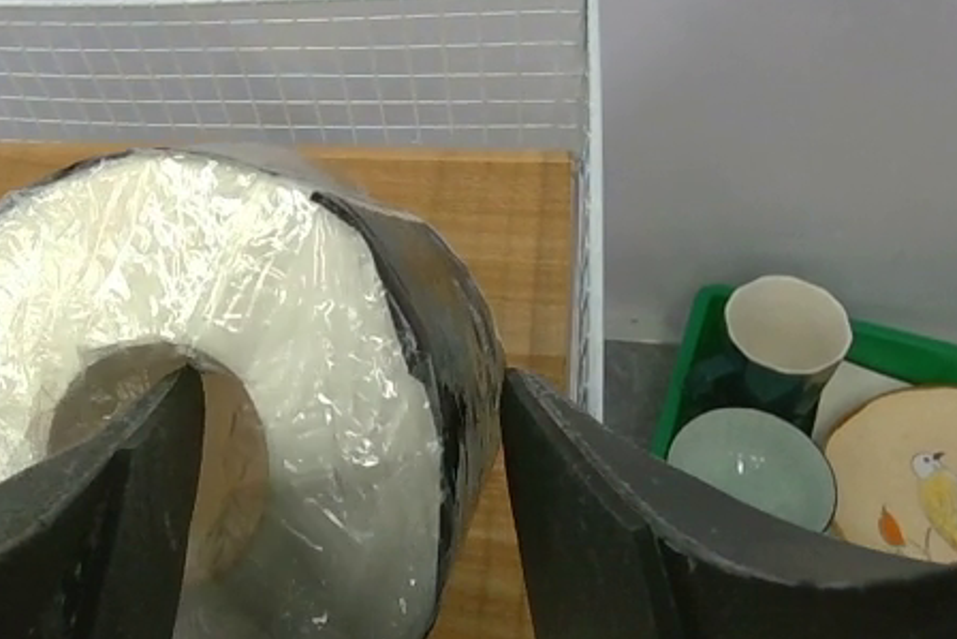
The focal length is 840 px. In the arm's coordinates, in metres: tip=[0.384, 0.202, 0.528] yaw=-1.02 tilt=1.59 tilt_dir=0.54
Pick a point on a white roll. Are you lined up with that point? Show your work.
White roll: pixel (144, 261)
Where the gripper would land if it went straight down: (351, 389)
Offset right in the picture: about -0.026 m
Offset up in the picture: about 0.004 m
Picture right, in the arm's axes = (cos(yaw), sin(yaw)) = (cos(-1.02), sin(-1.02)) = (0.523, -0.852)
Picture up, in the arm's axes = (-sin(yaw), cos(yaw)) = (0.852, 0.523)
Move = offset right * picture right + offset up * picture up = -0.026 * (0.523, -0.852) + 0.004 * (0.852, 0.523) = (-0.010, 0.024) m
New position = tip + move = (0.384, 0.202) + (-0.010, 0.024) = (0.374, 0.226) m
Distance to move = sqrt((-0.010)^2 + 0.024^2) = 0.026 m
Lined up (within 0.02 m)? 0.026 >= 0.02, so no
